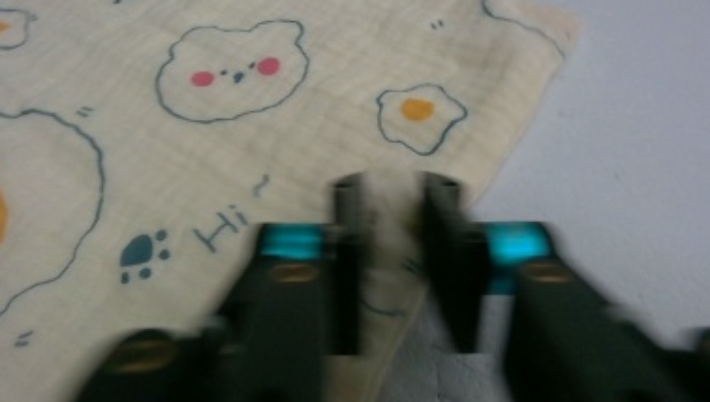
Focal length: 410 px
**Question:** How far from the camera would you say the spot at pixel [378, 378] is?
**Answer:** About 9.6 centimetres.

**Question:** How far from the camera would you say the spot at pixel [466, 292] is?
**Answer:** About 7.5 centimetres.

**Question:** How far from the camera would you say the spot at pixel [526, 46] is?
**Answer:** About 14.5 centimetres.

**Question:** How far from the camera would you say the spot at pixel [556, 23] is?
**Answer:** About 15.0 centimetres.

